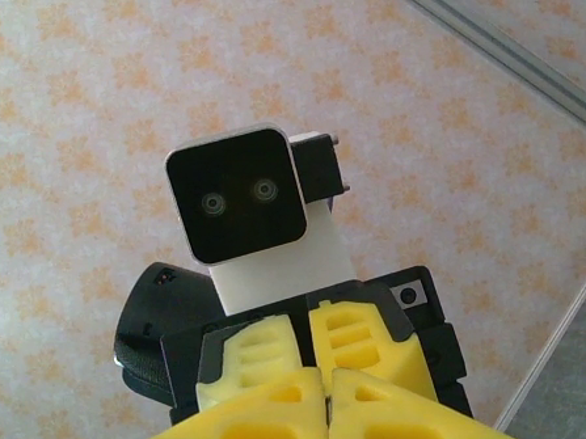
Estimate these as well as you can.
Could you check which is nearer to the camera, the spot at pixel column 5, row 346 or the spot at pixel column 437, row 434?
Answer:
That's the spot at pixel column 437, row 434.
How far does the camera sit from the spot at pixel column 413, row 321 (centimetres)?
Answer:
I'd say 18.3 centimeters.
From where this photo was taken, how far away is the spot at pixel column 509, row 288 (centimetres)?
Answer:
The spot at pixel column 509, row 288 sits about 77.9 centimeters away.
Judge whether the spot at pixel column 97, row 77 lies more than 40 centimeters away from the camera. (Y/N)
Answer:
Y
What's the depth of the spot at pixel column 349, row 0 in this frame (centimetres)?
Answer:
73.9 centimeters.
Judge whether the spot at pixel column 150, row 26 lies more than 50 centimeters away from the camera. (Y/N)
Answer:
Y
